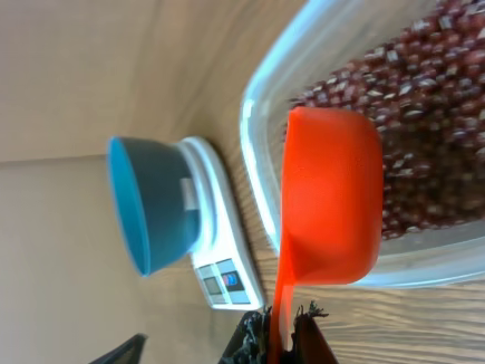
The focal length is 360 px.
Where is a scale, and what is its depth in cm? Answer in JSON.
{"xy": [222, 261], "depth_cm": 42.7}
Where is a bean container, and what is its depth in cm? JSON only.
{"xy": [336, 28], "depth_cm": 15.1}
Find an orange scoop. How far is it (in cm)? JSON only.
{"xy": [331, 199], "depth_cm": 9.4}
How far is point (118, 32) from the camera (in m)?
0.557
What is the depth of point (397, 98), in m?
0.170
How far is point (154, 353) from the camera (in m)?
1.114
